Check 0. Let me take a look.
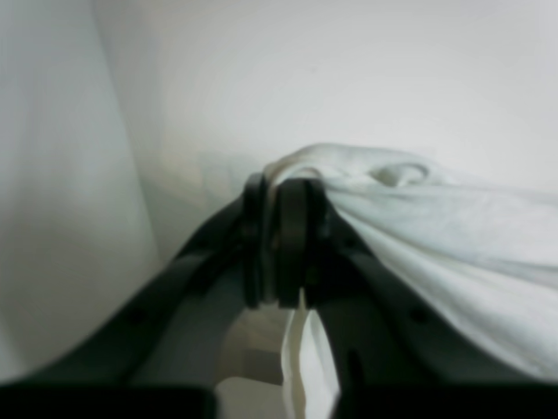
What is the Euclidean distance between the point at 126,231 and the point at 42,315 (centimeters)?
16.7

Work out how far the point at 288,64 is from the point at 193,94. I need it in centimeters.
15.2

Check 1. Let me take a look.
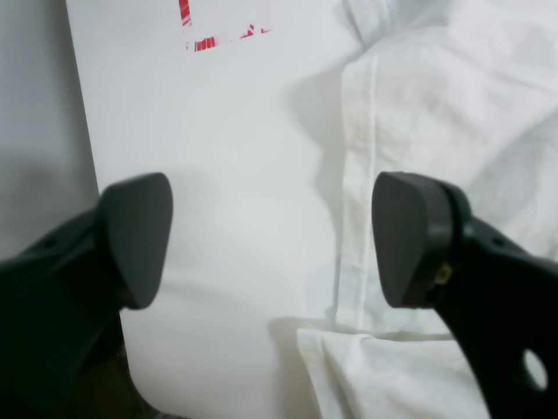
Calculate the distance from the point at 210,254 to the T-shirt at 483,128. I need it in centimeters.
23.4

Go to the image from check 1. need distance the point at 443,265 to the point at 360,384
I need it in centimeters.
17.4

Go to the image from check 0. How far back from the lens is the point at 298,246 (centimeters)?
9.5

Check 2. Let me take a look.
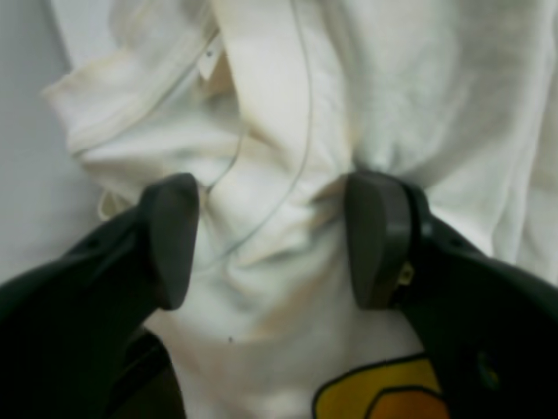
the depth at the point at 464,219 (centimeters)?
9.7

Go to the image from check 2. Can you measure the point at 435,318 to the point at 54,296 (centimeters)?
8.5

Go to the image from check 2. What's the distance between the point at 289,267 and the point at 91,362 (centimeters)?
6.2

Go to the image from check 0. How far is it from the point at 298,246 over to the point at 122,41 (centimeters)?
49.8

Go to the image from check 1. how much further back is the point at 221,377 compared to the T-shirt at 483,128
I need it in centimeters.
9.8

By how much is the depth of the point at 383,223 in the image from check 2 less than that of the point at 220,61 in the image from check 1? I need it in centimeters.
19.1

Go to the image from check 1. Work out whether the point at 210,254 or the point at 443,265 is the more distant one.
point at 210,254

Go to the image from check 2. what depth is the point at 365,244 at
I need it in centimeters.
8.9

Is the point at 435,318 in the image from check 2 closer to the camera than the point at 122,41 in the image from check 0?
yes

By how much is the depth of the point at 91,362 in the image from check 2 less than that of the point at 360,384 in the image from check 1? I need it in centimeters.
14.0

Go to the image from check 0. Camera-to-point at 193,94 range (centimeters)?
46.7

